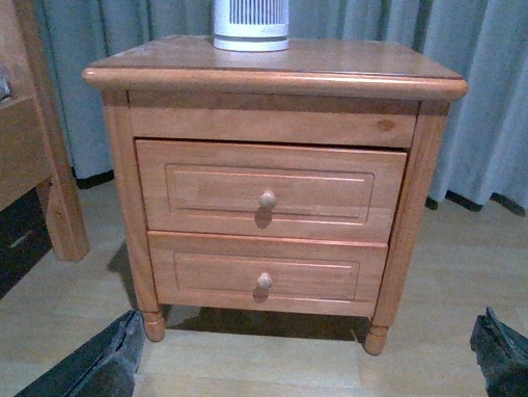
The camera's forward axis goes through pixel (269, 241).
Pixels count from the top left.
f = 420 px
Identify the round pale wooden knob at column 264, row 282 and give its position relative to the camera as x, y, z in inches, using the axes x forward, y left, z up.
25.5, 0.3, -2.5
